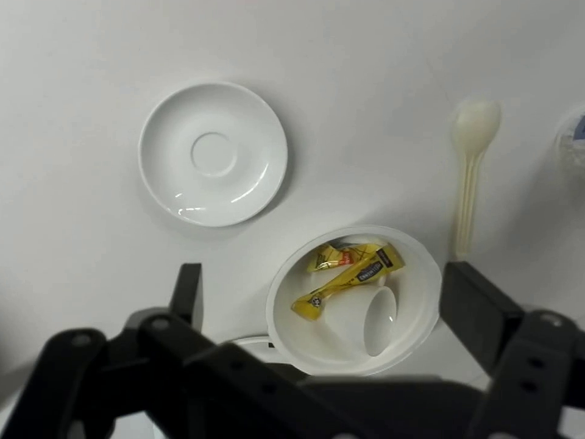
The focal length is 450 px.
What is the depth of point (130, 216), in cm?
39.6
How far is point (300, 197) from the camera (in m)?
0.398
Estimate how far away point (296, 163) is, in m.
0.386
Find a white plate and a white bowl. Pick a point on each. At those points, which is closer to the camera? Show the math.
White plate: at (211, 138), depth ≈ 36.9 cm
White bowl: at (306, 343), depth ≈ 42.2 cm
Depths: 36.9 < 42.2
Closer to the camera: white plate
